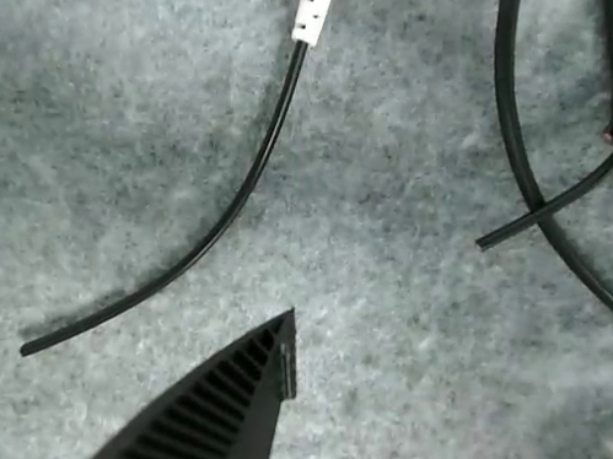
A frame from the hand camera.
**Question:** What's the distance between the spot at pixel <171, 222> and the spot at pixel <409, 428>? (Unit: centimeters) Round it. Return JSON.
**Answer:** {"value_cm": 9}

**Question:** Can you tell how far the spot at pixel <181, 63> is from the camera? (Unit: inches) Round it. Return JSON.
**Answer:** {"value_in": 6}

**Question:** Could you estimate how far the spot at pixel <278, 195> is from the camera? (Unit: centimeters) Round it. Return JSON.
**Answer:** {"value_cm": 16}

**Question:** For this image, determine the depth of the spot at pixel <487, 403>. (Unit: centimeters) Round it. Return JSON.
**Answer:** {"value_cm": 16}

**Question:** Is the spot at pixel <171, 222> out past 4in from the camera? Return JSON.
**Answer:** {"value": true}

